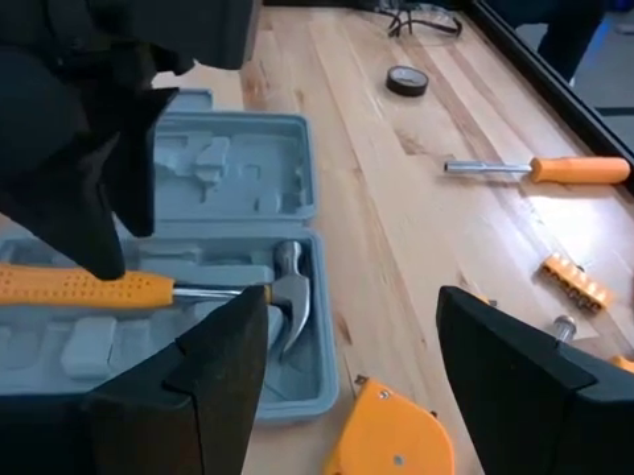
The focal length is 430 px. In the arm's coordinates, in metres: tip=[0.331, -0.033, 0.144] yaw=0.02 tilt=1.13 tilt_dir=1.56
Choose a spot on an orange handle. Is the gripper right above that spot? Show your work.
Orange handle: at (3, 284)
Where the gripper would land: (326, 466)
Error right in the picture ~ -0.178 m
Error up in the picture ~ 0.080 m
Picture right, in the arm's axes = (cos(yaw), sin(yaw)) = (cos(0.02), sin(0.02)) = (1.000, 0.020)
Picture up, in the arm's axes = (-sin(yaw), cos(yaw)) = (-0.020, 1.000)
Move = error right * picture right + error up * picture up = -0.178 * (1.000, 0.020) + 0.080 * (-0.020, 1.000) = (-0.180, 0.076) m
New position = tip + move = (0.331, -0.033) + (-0.180, 0.076) = (0.151, 0.043) m
Distance to move = sqrt((-0.180)**2 + 0.076**2) = 0.195 m
Lined up (within 0.02 m)? 0.195 >= 0.02, so no
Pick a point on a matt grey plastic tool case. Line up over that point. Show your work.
Matt grey plastic tool case: at (235, 193)
Where the gripper would land: (326, 466)
Error right in the picture ~ -0.068 m
Error up in the picture ~ 0.182 m
Picture right, in the arm's axes = (cos(yaw), sin(yaw)) = (cos(0.02), sin(0.02)) = (1.000, 0.020)
Picture up, in the arm's axes = (-sin(yaw), cos(yaw)) = (-0.020, 1.000)
Move = error right * picture right + error up * picture up = -0.068 * (1.000, 0.020) + 0.182 * (-0.020, 1.000) = (-0.072, 0.181) m
New position = tip + move = (0.331, -0.033) + (-0.072, 0.181) = (0.259, 0.148) m
Distance to move = sqrt((-0.072)**2 + 0.181**2) = 0.195 m
Lined up before moving (within 0.02 m)? 0.195 >= 0.02, so no
